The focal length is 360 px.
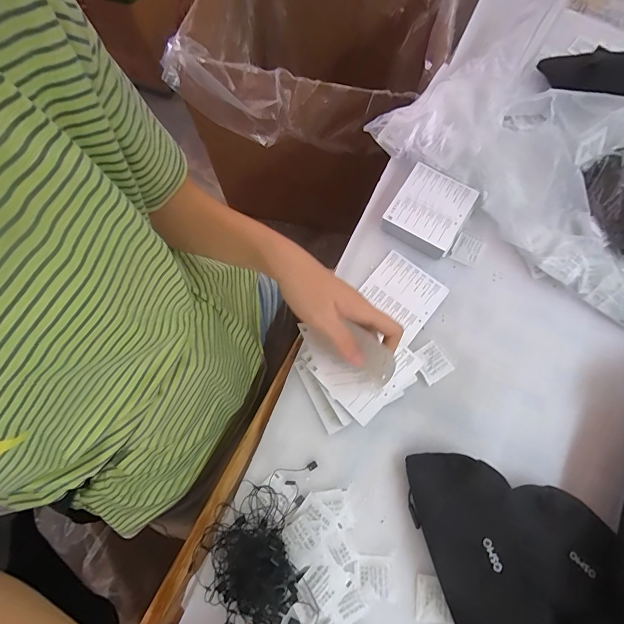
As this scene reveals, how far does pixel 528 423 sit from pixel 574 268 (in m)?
0.196

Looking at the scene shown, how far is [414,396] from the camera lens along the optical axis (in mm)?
422

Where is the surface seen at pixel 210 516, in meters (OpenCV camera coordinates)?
(-0.108, 0.217, 0.387)

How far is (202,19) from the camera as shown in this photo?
91.4 centimetres

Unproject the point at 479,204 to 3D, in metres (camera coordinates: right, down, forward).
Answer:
(0.221, -0.143, 0.481)

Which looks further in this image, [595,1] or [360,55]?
[360,55]

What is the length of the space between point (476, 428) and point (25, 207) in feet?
1.477

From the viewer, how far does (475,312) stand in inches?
17.94

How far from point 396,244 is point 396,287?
7.7 centimetres

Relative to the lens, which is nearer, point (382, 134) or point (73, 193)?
point (73, 193)

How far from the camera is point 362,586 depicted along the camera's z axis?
363 mm

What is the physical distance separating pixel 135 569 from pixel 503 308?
61.0cm

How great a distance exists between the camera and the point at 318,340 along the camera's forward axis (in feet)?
1.153

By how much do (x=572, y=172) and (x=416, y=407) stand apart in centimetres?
33.1

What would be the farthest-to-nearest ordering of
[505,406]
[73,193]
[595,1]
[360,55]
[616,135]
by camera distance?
[360,55] → [595,1] → [616,135] → [505,406] → [73,193]

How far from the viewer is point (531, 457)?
1.347ft

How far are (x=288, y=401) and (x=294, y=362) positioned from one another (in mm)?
46

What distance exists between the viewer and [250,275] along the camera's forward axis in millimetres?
494

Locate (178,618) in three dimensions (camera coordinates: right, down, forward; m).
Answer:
(-0.132, 0.303, 0.359)

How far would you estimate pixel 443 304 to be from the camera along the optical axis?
45.8 centimetres

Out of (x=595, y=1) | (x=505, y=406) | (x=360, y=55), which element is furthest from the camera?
(x=360, y=55)

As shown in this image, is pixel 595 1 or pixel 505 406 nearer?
pixel 505 406

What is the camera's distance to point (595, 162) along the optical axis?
0.470m
